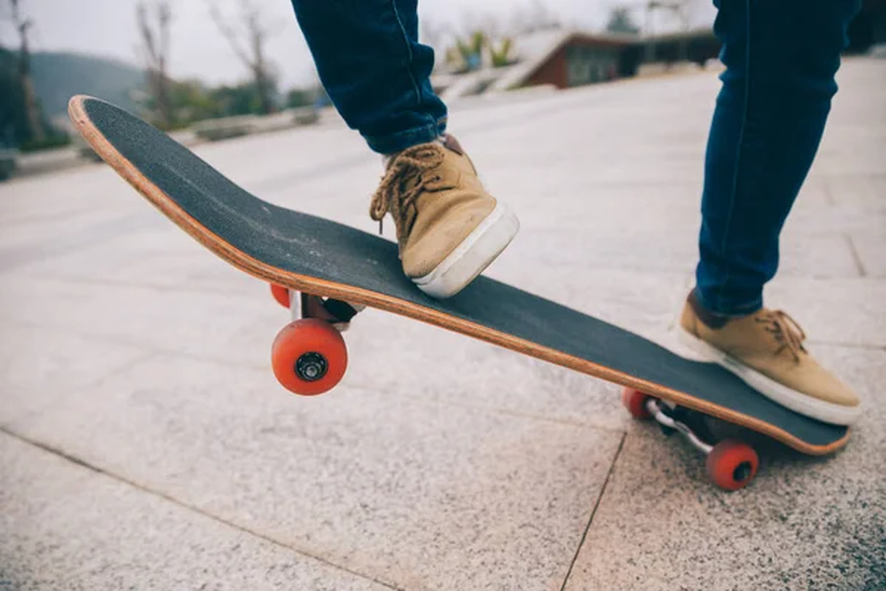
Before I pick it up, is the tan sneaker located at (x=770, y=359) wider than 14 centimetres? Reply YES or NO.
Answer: NO.
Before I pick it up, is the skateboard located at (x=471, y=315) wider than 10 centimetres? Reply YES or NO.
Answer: YES.
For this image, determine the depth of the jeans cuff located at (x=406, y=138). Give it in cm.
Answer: 74 centimetres.
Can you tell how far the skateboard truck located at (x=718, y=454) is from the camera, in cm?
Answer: 72 centimetres.
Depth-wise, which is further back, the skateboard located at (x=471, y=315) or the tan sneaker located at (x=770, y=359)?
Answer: The tan sneaker.
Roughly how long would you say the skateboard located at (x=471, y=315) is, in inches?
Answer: 31 inches.
